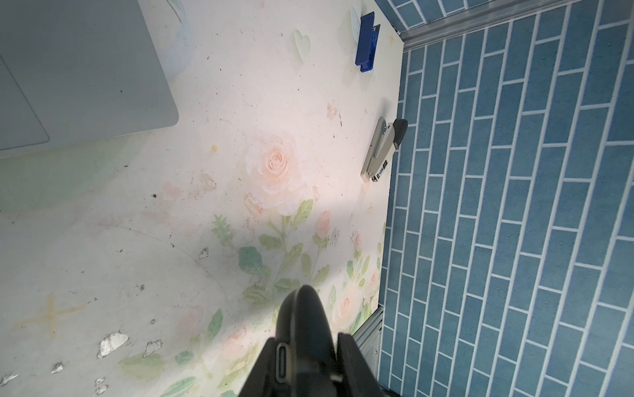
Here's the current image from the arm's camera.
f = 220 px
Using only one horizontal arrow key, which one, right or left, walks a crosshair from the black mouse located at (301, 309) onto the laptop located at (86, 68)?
left
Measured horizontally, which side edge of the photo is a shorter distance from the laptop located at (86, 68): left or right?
left
